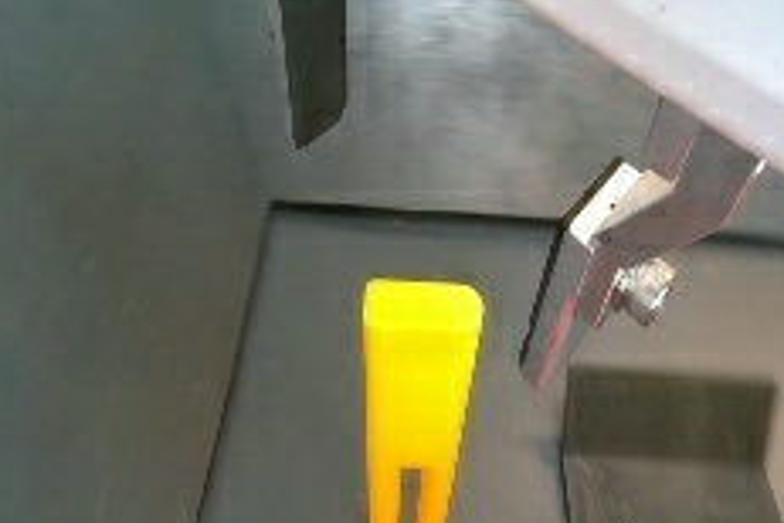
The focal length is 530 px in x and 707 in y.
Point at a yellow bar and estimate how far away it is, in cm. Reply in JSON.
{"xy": [422, 341], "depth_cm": 17.6}
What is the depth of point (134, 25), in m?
0.344
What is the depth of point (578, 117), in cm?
39.1
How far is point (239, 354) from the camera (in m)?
0.351
